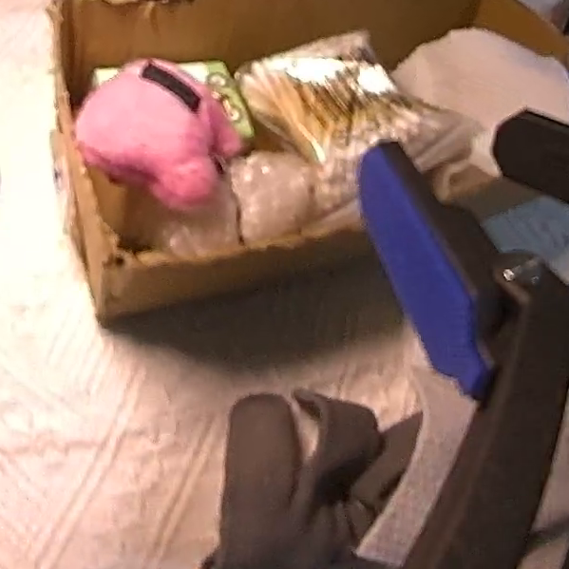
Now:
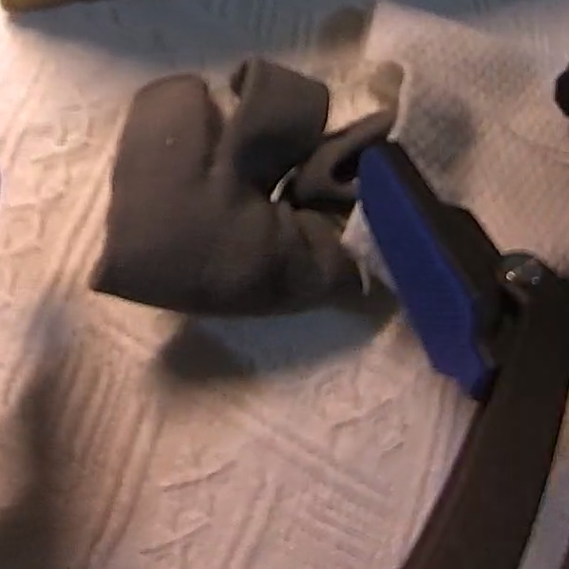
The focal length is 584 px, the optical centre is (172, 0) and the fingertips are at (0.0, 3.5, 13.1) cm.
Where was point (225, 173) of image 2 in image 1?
[305, 499]
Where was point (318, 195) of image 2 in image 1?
[364, 501]
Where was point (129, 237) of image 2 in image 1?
[236, 550]
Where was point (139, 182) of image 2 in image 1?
[243, 512]
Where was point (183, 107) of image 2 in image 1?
[276, 445]
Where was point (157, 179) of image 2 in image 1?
[257, 510]
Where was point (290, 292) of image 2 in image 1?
[342, 560]
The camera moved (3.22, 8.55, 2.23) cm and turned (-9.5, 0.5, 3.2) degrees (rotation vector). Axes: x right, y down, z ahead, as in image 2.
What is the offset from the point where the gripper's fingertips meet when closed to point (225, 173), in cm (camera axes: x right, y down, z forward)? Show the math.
Match in image 1: (305, 499)
Lens distortion: too large to triangulate
Depth by eye ≈ 12.6 cm
Right of the camera ≈ 1.2 cm
Down from the camera ≈ 3.9 cm
Offset = (right, down, depth) − fingertips = (1.2, 3.9, 12.6) − (0.0, 3.5, 13.1) = (1.2, 0.4, -0.5) cm
Between the fingers? yes
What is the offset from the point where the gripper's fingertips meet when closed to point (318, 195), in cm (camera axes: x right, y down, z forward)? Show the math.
Match in image 1: (364, 501)
Lens distortion: too large to triangulate
Depth by eye ≈ 13.3 cm
Right of the camera ≈ 3.5 cm
Down from the camera ≈ 4.7 cm
Offset = (right, down, depth) − fingertips = (3.5, 4.7, 13.3) − (0.0, 3.5, 13.1) = (3.5, 1.2, 0.2) cm
Between the fingers? maybe
